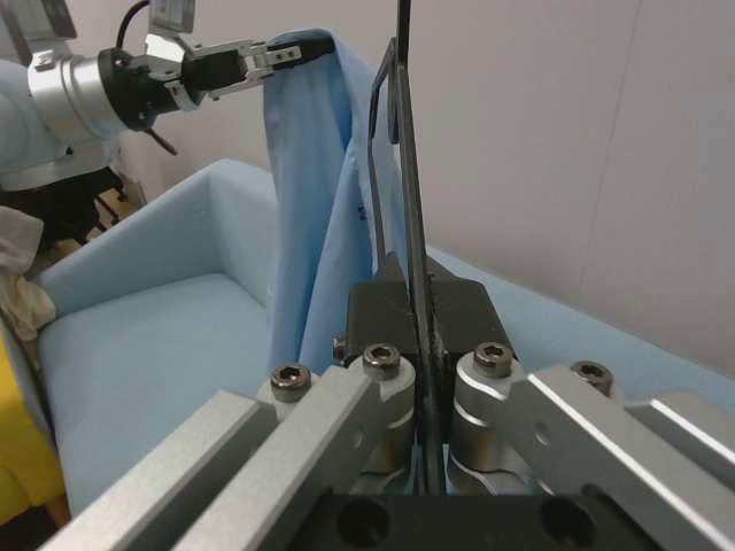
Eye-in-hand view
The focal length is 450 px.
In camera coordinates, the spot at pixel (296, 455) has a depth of 8.3 cm.
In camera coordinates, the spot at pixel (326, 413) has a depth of 9.4 cm.
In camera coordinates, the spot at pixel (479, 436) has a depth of 11.9 cm.
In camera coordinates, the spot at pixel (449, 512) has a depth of 7.5 cm.
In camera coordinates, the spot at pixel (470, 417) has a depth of 11.9 cm.
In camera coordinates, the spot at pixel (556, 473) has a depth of 9.6 cm.
